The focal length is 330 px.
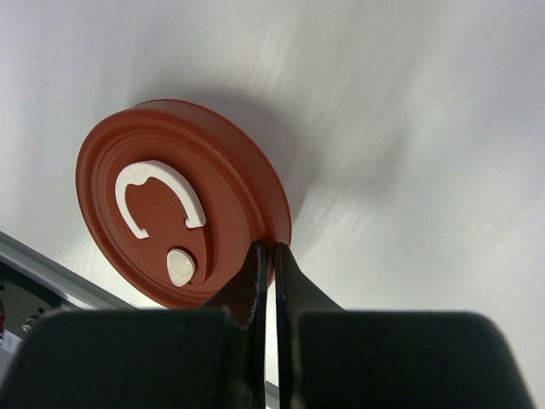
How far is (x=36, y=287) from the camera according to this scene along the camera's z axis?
0.278 m

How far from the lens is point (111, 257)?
0.191 m

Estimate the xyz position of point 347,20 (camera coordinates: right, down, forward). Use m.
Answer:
(0.031, -0.083, 0.146)

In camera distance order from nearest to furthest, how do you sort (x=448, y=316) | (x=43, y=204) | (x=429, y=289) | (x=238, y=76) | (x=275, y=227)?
(x=448, y=316) < (x=275, y=227) < (x=238, y=76) < (x=429, y=289) < (x=43, y=204)

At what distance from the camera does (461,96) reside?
147 mm

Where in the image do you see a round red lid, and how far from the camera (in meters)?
(174, 213), 0.154 meters

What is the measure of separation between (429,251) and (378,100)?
0.086m

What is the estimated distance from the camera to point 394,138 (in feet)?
0.528

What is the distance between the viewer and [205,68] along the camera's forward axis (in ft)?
0.559

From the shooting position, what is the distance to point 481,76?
14.2 cm

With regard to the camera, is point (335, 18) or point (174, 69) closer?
point (335, 18)

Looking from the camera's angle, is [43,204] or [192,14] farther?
[43,204]

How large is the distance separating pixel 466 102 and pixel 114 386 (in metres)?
0.167

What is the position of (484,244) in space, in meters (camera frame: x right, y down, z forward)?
(0.108, 0.019, 0.171)

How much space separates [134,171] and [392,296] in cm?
15.7

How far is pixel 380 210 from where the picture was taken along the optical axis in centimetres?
17.7

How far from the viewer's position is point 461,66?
0.142m

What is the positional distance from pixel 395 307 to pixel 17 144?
0.878ft
